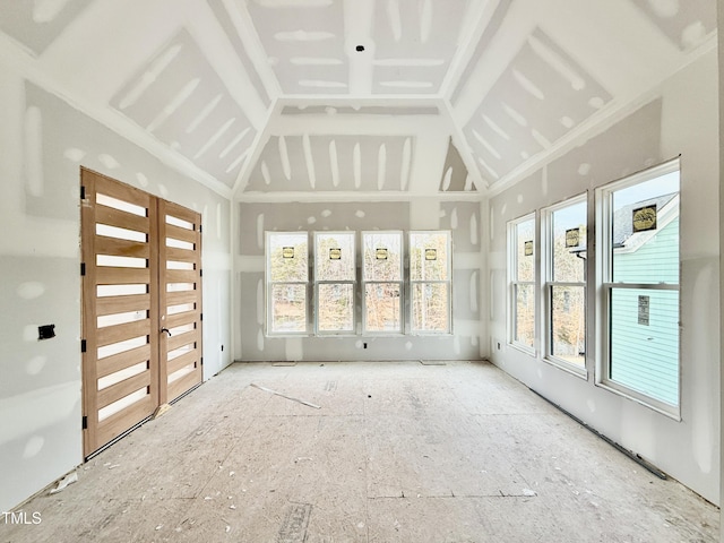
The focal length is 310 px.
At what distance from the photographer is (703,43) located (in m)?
1.96

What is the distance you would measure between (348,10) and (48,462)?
14.4 feet

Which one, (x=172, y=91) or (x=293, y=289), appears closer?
(x=172, y=91)

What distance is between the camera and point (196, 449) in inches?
106

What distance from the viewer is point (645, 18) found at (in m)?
2.08

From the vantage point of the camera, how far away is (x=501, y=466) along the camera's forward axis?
243cm

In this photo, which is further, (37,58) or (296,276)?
(296,276)

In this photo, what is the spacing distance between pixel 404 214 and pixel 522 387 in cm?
319

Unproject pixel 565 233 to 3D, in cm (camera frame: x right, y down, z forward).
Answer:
(233, -43, 354)

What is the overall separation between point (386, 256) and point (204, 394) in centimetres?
342

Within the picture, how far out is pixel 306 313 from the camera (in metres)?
5.43

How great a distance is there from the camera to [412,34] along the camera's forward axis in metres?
3.15

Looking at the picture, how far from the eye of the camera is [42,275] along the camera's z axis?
2.20 metres

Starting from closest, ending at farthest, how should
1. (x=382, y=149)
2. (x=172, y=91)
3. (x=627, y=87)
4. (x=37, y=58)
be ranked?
(x=37, y=58) → (x=627, y=87) → (x=172, y=91) → (x=382, y=149)

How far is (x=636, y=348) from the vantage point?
104 inches

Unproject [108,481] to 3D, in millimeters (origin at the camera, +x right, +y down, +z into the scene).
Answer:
(-1881, 1554, 2285)

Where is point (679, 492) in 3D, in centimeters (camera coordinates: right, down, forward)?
(215, 150, 209)

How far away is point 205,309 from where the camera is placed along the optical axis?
14.6 ft

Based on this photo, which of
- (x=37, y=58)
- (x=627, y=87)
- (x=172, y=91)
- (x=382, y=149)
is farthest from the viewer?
(x=382, y=149)

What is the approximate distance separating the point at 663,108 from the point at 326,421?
390 cm

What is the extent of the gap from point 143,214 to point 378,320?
3709mm

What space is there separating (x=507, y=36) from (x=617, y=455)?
3837mm

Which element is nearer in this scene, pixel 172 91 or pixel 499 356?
pixel 172 91
